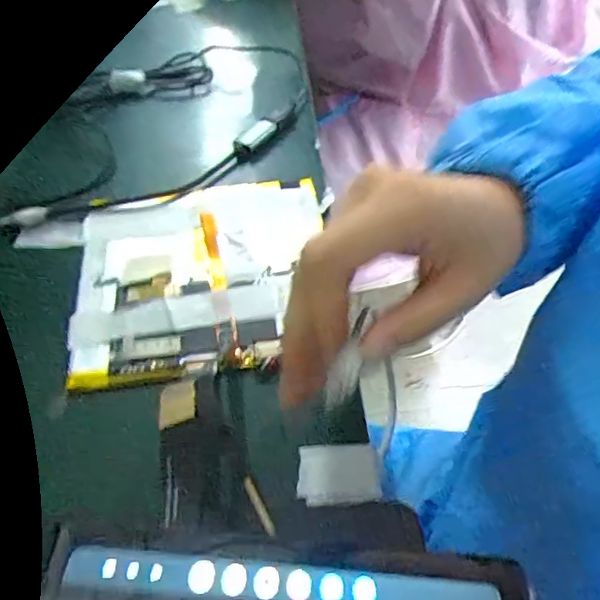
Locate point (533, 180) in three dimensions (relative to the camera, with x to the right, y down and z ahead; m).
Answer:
(0.093, -0.048, 0.212)

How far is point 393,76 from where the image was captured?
0.58 meters

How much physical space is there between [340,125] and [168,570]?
1.907 feet

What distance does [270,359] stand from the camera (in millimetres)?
243

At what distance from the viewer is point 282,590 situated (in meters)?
0.17

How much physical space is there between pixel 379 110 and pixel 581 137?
478mm

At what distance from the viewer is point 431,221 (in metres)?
0.18

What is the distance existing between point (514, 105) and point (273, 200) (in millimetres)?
135

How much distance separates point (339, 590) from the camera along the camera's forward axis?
165 mm

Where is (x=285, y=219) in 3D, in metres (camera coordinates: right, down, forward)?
(-0.008, -0.045, 0.304)

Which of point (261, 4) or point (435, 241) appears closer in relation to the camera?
point (435, 241)

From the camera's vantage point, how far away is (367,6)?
21.27 inches

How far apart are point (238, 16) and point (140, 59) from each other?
11.0 cm

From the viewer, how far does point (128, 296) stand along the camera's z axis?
0.27 m

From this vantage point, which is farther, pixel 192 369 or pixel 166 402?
pixel 192 369

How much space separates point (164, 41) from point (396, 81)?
24.4cm

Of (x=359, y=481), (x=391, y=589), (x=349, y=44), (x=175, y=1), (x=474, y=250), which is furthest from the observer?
(x=349, y=44)

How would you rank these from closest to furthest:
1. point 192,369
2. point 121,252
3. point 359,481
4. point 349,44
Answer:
point 359,481, point 192,369, point 121,252, point 349,44

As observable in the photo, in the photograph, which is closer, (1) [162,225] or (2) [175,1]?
(1) [162,225]

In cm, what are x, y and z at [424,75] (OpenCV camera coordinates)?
(12.2, -21.9, 52.5)

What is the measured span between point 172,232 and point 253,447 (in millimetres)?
134

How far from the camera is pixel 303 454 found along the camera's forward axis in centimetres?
22.1

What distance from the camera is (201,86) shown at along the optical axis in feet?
1.31
